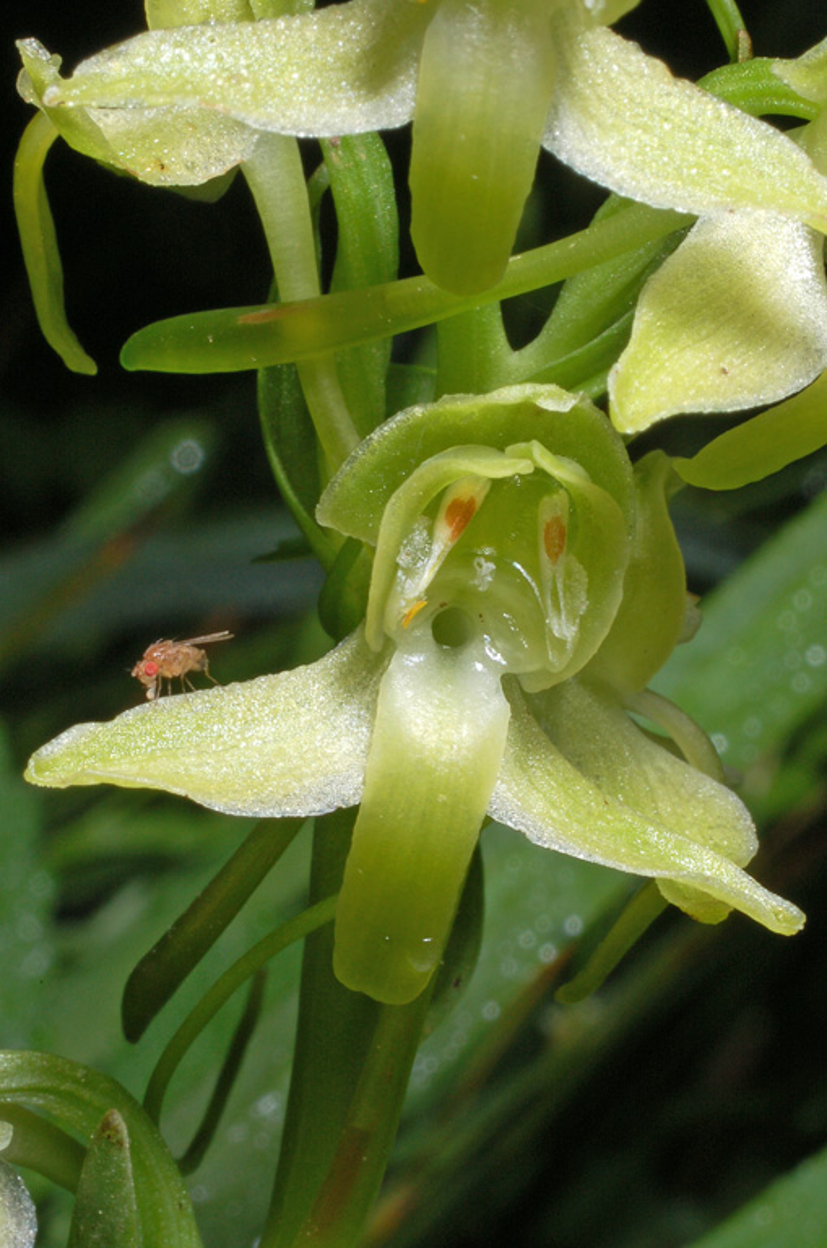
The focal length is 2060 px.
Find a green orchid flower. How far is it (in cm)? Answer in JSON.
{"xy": [468, 684], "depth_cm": 5.3}
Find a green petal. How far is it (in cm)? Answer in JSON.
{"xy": [418, 816], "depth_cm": 5.1}
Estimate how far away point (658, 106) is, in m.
0.05
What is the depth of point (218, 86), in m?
0.05
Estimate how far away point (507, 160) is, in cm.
4.8
